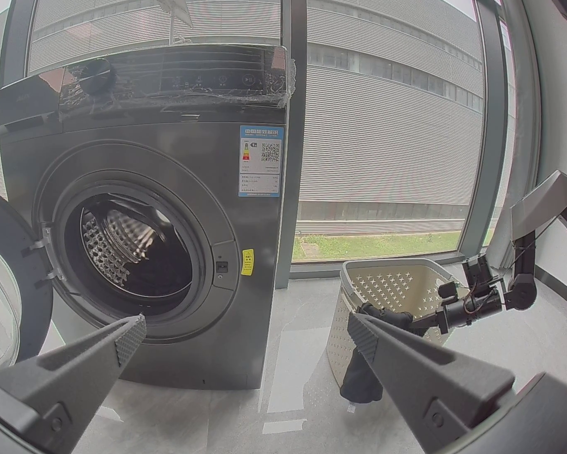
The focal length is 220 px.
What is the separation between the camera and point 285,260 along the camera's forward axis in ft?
3.31

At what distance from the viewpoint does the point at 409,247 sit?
1353mm

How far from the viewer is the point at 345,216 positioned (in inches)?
45.47

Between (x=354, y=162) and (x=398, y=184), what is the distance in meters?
0.31

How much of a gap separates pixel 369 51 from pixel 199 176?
1.06m

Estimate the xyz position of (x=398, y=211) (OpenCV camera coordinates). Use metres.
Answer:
(0.681, -0.082, 1.223)

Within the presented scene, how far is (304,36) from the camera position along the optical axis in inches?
26.47

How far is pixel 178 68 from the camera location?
23.6cm

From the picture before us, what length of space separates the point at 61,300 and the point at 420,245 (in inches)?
69.95

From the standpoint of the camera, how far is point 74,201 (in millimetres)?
273

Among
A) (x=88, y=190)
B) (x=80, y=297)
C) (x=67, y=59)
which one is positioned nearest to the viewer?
(x=88, y=190)

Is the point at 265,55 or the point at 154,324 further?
the point at 154,324

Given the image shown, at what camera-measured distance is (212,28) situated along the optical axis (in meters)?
0.66

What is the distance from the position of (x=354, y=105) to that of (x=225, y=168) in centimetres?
87.8

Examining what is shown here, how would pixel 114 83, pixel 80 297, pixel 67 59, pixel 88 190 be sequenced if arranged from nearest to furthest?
pixel 114 83 < pixel 88 190 < pixel 80 297 < pixel 67 59

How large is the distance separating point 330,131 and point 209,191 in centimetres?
80.2

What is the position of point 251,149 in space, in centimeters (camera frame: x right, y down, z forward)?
(-4.6, -11.6, 30.7)

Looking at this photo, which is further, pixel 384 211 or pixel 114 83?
pixel 384 211

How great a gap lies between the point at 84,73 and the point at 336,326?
2.824ft

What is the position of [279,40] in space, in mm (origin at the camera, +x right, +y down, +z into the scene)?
(18, -787, 730)

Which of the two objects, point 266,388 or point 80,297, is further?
point 266,388

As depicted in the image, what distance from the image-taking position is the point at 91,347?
52mm

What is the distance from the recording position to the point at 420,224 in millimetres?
1306
